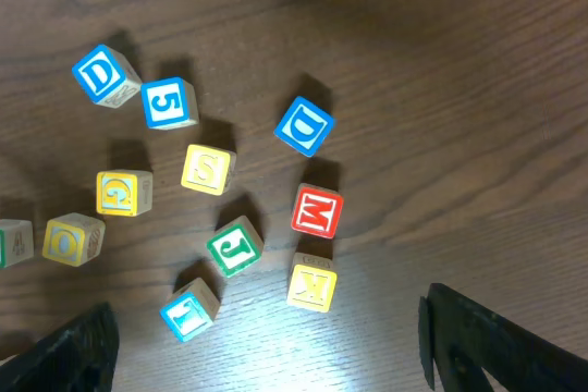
Would translating the gripper in the image's +x direction increase its horizontal distance from the yellow cube @ (209, 167)? Yes or no?
Yes
is the yellow cube @ (209, 167) left or right of the blue-lettered cube @ (305, 125) in this picture?
Left
